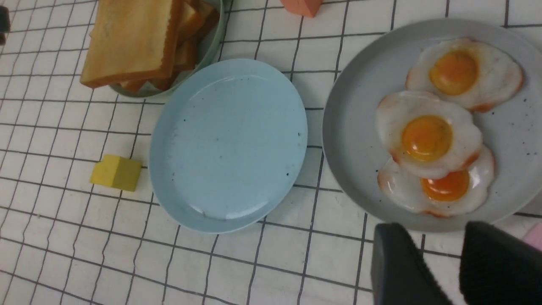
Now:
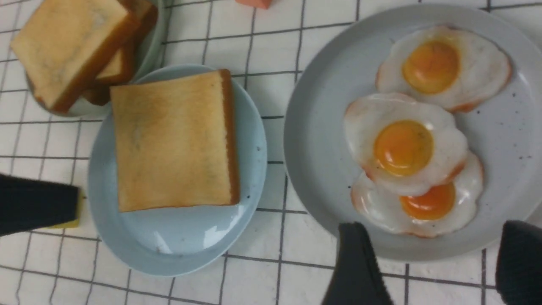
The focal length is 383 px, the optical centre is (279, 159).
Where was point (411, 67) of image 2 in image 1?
[437, 72]
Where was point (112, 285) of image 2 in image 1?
[160, 241]
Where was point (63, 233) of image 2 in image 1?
[120, 196]
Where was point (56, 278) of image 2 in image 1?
[109, 234]
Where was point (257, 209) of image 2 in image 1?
[294, 185]
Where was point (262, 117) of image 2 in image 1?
[305, 107]
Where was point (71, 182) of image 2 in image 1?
[131, 153]
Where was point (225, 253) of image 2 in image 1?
[263, 219]
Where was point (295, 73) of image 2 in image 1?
[335, 72]
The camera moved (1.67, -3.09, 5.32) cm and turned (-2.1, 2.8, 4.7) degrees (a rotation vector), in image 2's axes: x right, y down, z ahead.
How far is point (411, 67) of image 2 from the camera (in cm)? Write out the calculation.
In image 1: (437, 72)
Lens distortion: small
Without the rotation = (437, 72) rotated by (2.1, -2.8, -4.7) degrees = (409, 47)
Shift in y = 47 - 67 = -20 px
Pixels from centre = 47 - 159 = -112 px
Depth = (focal length · move down - pixels from centre · move ahead) / shift = (383 · (-3.09) - (-112) · 5.32) / (-20) = (-1183.47 - (-595.84)) / (-20) = -587.63 / (-20) = 29.4 cm
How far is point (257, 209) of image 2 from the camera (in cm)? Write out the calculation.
In image 1: (294, 185)
Lens distortion: small
Without the rotation = (294, 185) rotated by (2.1, -2.8, -4.7) degrees = (277, 170)
Shift in y = 170 - 209 = -39 px
Pixels from centre = 170 - 159 = 11 px
Depth = (focal length · move down - pixels from centre · move ahead) / shift = (383 · (-3.09) - 11 · 5.32) / (-39) = (-1183.47 - 58.52) / (-39) = -1241.99 / (-39) = 31.8 cm
